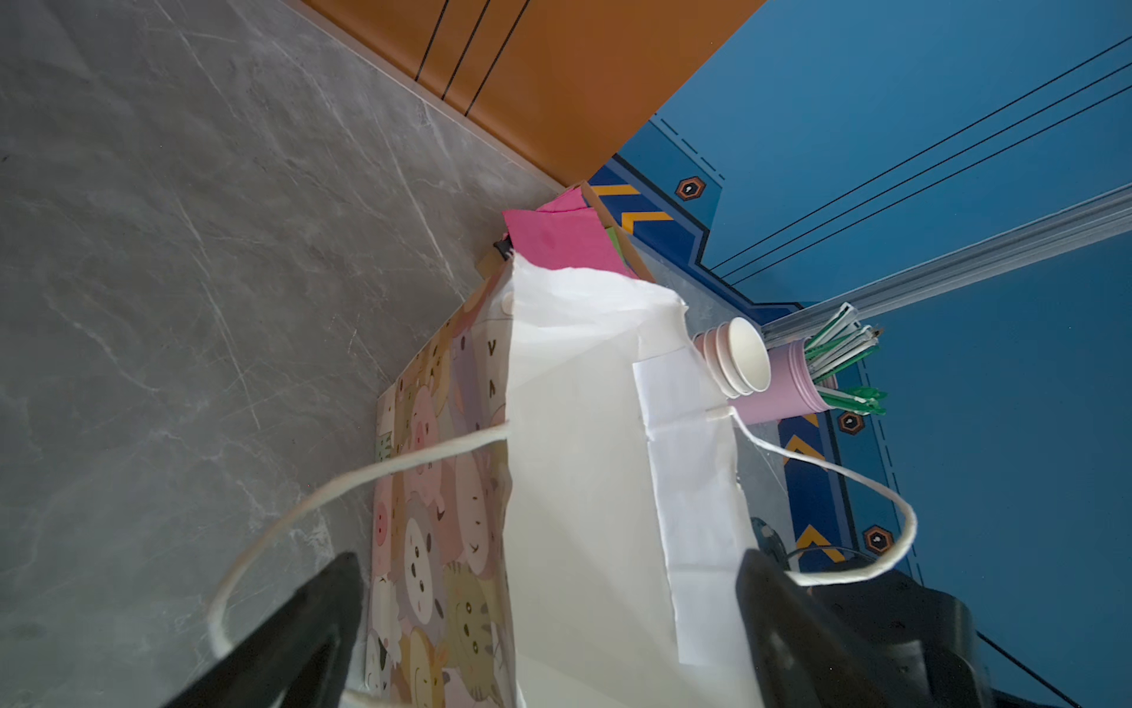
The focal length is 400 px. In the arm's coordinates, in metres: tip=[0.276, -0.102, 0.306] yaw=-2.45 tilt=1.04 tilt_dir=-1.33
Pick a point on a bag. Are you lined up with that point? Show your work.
Bag: at (430, 521)
Going straight down, the gripper lands at: (322, 551)
Error right in the picture ≈ 0.022 m
Error up in the picture ≈ 0.016 m
Picture right, in the arm's axes = (cos(yaw), sin(yaw)) = (cos(-2.45), sin(-2.45)) = (-0.770, -0.638)
Picture up, in the arm's axes = (-sin(yaw), cos(yaw)) = (0.638, -0.770)
Move = error right × picture right + error up × picture up = 0.022 × (-0.770, -0.638) + 0.016 × (0.638, -0.770) = (-0.007, -0.026) m
Target = tip + move = (0.276, -0.102) + (-0.007, -0.026) = (0.269, -0.128) m
Length of the move = √((-0.007)² + (-0.026)²) = 0.027 m
Lined up (within 0.02 m)? 0.027 ≥ 0.02, so no
